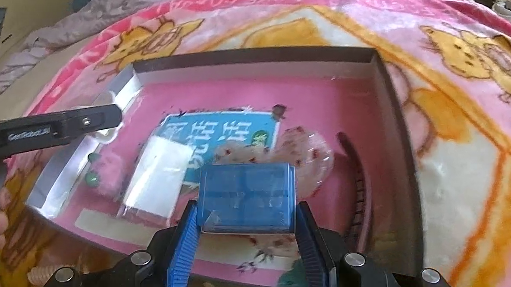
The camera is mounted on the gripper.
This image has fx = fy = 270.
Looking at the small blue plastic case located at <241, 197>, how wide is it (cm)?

4.1 centimeters

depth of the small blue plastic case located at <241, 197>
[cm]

10.7 centimeters

